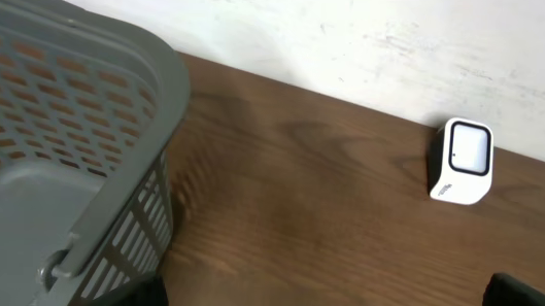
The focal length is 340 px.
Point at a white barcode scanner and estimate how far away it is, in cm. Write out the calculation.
Pixel: (461, 150)
Endpoints: (458, 203), (462, 118)
Span in the image = √((462 - 458)² + (203 - 118)²) = 85 px
True span ≈ 14.0 cm
Distance = focal length · true span / span in the image = 340 · 14.0 / 85 = 56.0 cm
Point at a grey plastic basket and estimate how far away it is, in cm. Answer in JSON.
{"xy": [90, 86], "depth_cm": 32.0}
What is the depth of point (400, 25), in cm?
48.9
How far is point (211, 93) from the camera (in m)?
0.582
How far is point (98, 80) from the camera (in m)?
0.305
